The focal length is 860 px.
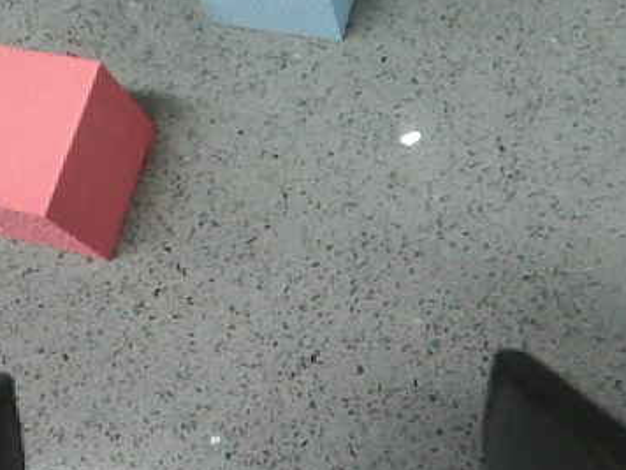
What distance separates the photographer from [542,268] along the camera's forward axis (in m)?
0.32

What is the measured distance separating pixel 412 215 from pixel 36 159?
0.14 meters

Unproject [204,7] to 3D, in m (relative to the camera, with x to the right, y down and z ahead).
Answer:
(-0.046, -0.097, 0.363)

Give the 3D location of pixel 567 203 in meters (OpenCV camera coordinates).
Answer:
(0.093, -0.012, 0.328)

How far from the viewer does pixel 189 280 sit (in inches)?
13.51

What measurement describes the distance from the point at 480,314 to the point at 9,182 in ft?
0.58

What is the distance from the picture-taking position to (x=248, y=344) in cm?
33.2

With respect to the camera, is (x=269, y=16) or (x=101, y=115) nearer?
(x=101, y=115)

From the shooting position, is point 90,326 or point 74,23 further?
point 74,23

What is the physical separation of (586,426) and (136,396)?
0.26 m

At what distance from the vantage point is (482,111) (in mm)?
344

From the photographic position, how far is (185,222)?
351 millimetres

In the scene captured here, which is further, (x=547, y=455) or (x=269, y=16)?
(x=269, y=16)

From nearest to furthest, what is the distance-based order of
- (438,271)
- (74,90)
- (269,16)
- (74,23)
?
(74,90)
(438,271)
(269,16)
(74,23)

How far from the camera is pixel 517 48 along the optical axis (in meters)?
0.35

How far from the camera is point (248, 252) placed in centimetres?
34.2

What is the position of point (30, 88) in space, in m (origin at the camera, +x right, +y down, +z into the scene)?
(-0.104, -0.054, 0.311)

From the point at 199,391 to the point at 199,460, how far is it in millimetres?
25

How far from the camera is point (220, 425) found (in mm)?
325

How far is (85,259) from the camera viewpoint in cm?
35.3

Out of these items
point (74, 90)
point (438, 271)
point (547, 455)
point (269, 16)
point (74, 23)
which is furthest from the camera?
point (74, 23)

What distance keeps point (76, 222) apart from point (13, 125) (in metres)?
0.04

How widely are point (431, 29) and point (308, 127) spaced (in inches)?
2.55
